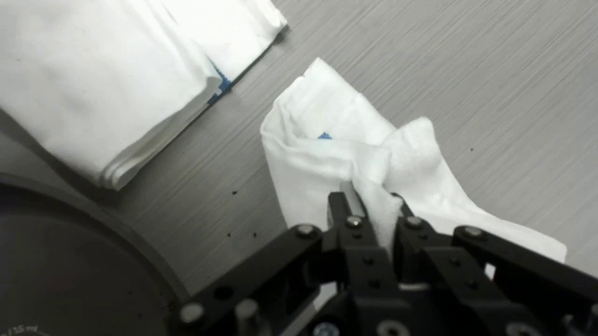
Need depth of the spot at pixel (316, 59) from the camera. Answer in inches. The photo places the spot at pixel (316, 59) at a depth of 10.0 inches.
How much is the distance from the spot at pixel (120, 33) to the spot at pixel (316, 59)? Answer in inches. A straight line from the spot at pixel (120, 33) to the spot at pixel (316, 59) would be 5.4 inches long.
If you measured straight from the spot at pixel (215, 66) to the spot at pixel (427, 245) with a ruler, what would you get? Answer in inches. The actual distance between the spot at pixel (215, 66) and the spot at pixel (427, 245) is close to 7.7 inches.
